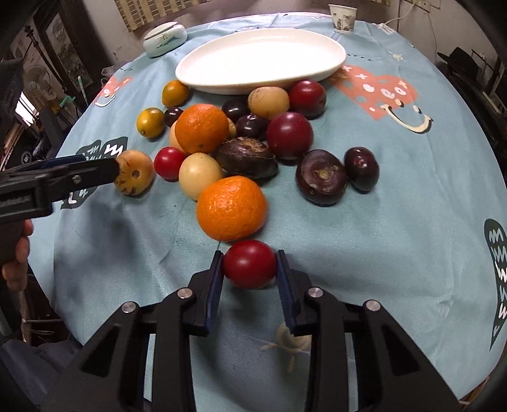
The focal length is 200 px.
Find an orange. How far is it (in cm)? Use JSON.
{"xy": [232, 208], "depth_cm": 11.2}
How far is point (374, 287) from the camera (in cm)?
10.9
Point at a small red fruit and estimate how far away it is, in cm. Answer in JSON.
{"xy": [249, 264], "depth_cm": 10.3}
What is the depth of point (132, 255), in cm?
14.9
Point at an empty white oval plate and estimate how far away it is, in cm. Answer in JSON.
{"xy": [260, 60], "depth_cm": 24.4}
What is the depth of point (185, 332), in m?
0.06
